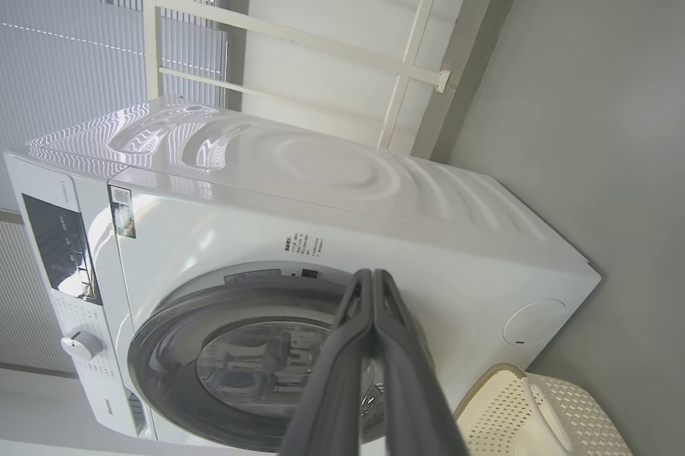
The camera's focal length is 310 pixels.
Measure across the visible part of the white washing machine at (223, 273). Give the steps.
Actual size ≈ 84.9 cm
Endpoints: (56, 315), (517, 200)
Size in pixels = √((517 - 56)² + (315 - 200)²) = 475 px
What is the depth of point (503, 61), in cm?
84.3
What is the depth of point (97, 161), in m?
0.385
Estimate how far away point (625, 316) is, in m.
0.422
